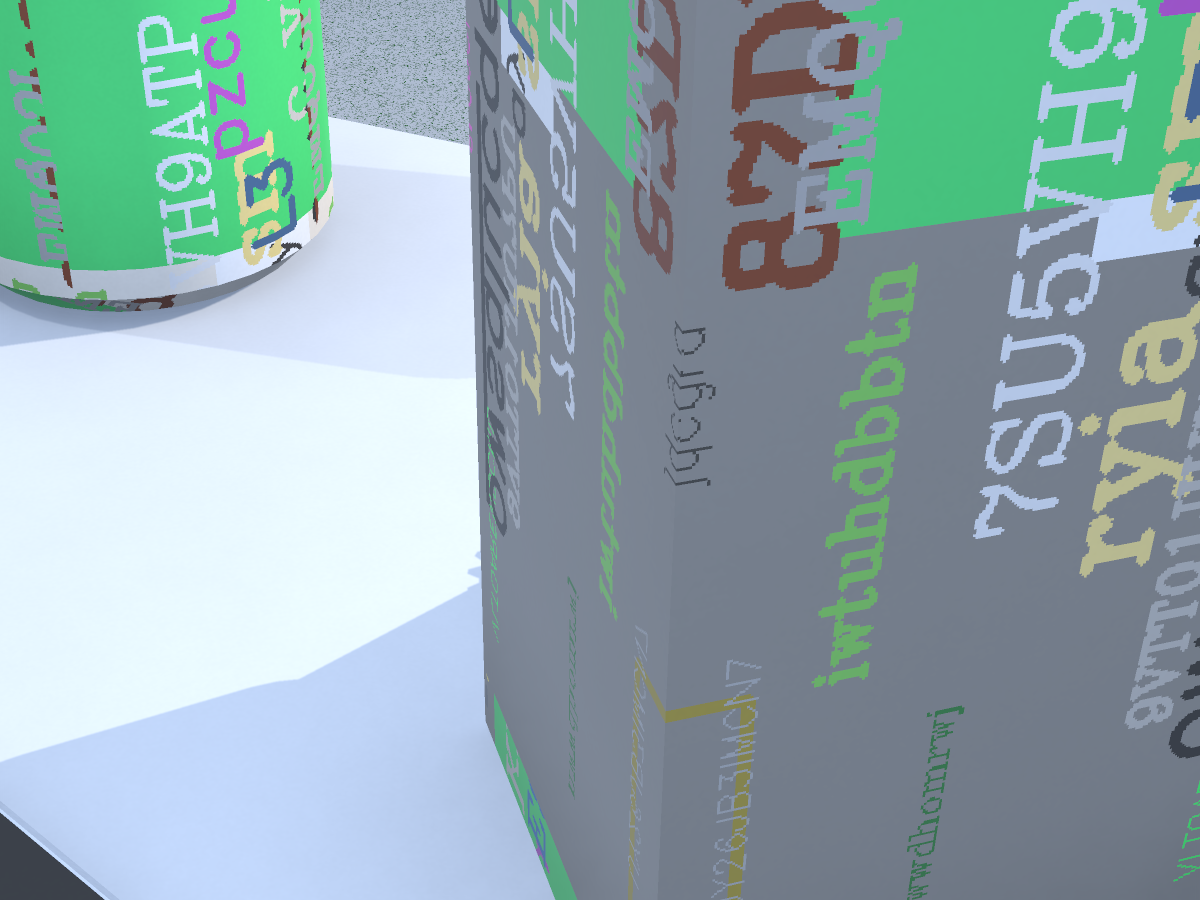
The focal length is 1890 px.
Query: does the spot at (x=1145, y=890) sit further than 90 mm away from the lens
Write 1 for yes and 0 for no.
Result: 1
Query: does the spot at (x=774, y=443) sit further than 260 mm away from the lens
Write 1 for yes and 0 for no.
Result: 0
Query: does the spot at (x=553, y=353) sit further than 400 mm away from the lens
Write 1 for yes and 0 for no.
Result: 0
Query: does the spot at (x=290, y=165) sit further than 900 mm away from the lens
Write 1 for yes and 0 for no.
Result: 0
Query: does the spot at (x=987, y=572) sit further than 100 mm away from the lens
Write 1 for yes and 0 for no.
Result: 1
Query: does the spot at (x=753, y=695) sit further than 400 mm away from the lens
Write 1 for yes and 0 for no.
Result: 0
